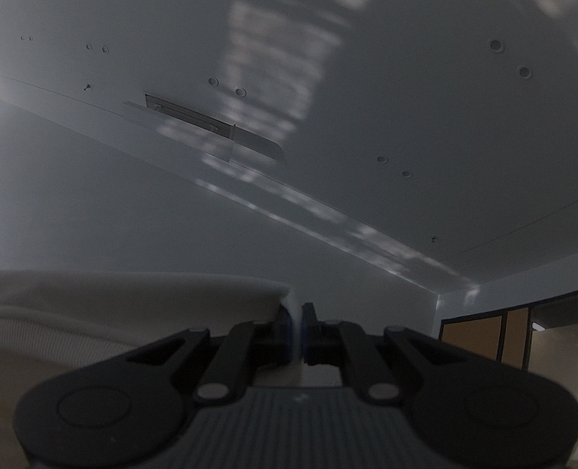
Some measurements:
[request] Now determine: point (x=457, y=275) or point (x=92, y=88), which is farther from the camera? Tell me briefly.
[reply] Point (x=457, y=275) is more distant.
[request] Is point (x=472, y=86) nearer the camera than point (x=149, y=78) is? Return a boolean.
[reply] true
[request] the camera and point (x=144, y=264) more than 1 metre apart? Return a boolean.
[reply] true
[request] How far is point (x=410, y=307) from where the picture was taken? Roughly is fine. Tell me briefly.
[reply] Roughly 3.2 metres from the viewpoint.
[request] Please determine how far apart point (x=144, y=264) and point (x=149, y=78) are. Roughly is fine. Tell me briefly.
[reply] About 1.5 metres, straight-line.
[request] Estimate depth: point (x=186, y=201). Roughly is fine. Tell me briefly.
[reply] Roughly 2.7 metres.
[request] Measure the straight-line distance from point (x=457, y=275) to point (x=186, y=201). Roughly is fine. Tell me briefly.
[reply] About 2.9 metres, straight-line.
